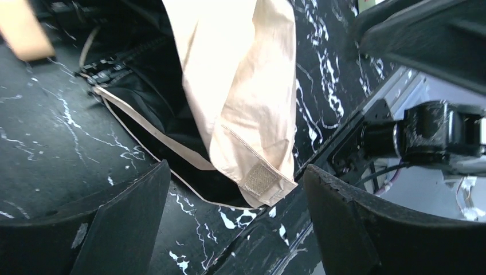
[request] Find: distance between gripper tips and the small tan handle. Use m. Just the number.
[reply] 0.175
